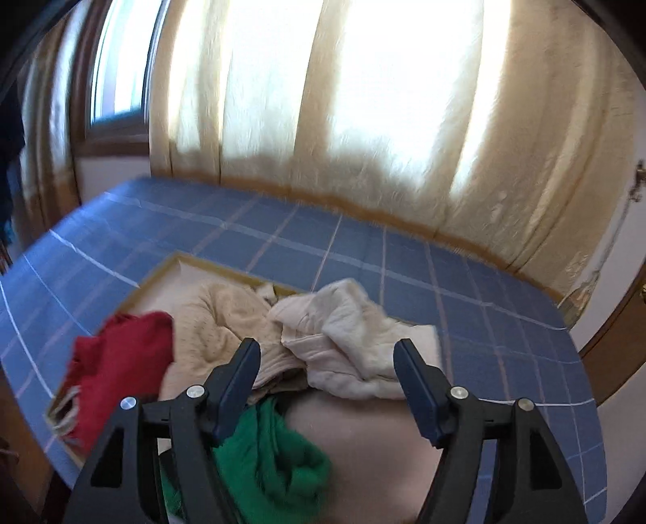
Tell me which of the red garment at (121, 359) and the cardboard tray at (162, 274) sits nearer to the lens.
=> The red garment
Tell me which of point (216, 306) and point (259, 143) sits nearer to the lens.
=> Point (216, 306)
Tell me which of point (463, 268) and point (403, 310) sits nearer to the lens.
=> Point (403, 310)
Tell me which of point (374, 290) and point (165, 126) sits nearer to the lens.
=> Point (374, 290)
